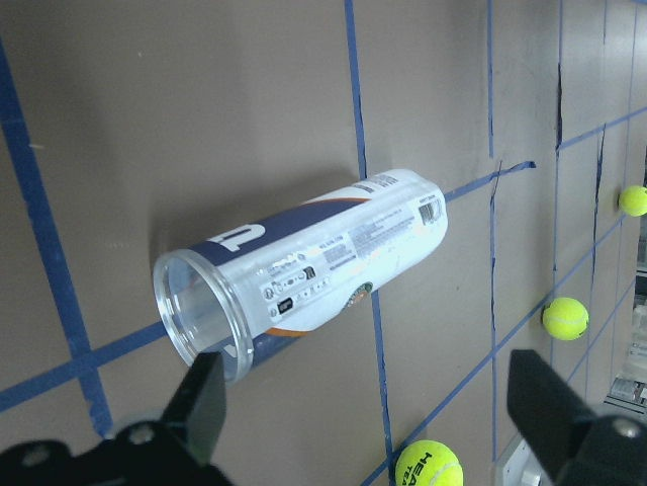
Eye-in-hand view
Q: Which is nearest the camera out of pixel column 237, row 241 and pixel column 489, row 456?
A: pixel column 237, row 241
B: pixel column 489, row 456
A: A: pixel column 237, row 241
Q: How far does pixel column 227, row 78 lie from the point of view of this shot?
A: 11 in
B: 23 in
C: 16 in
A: A: 11 in
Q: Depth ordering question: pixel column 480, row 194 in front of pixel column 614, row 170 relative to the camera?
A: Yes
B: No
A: A: Yes
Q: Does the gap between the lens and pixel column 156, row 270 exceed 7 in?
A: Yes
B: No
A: A: Yes
